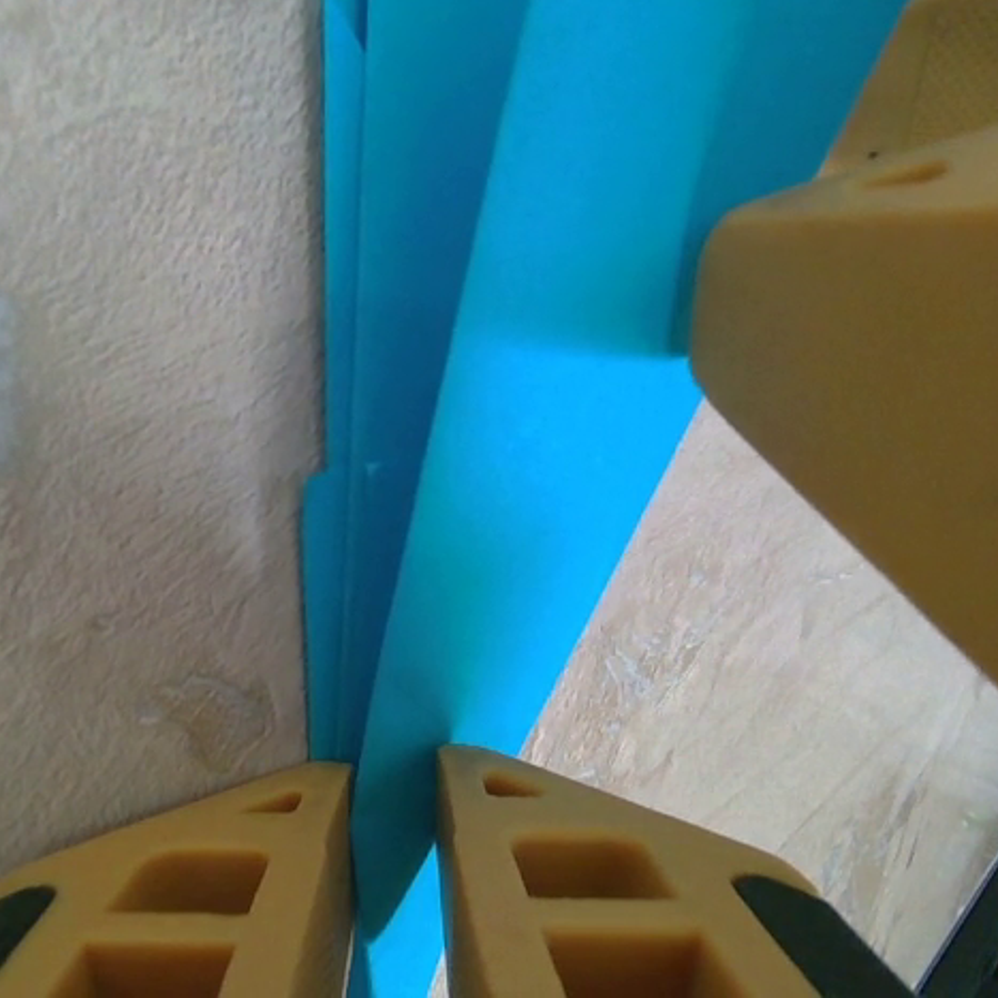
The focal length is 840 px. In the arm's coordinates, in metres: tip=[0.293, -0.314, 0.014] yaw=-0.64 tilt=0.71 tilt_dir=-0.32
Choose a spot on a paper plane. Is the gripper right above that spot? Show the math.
Paper plane: pixel (558, 295)
Where the gripper would land: (383, 783)
Error right in the image ≈ 0.008 m
Error up in the image ≈ 0.053 m
Image right, in the arm's axes = (cos(yaw), sin(yaw)) = (cos(-0.64), sin(-0.64)) = (0.802, -0.597)
Image up, in the arm's axes = (-sin(yaw), cos(yaw)) = (0.597, 0.802)
Move = error right × image right + error up × image up = 0.008 × (0.802, -0.597) + 0.053 × (0.597, 0.802) = (0.038, 0.038) m
Target = tip + move = (0.293, -0.314) + (0.038, 0.038) = (0.331, -0.276) m
Distance to move = √(0.038² + 0.038²) = 0.054 m
Lined up (within 0.02 m)? 0.054 ≥ 0.02, so no
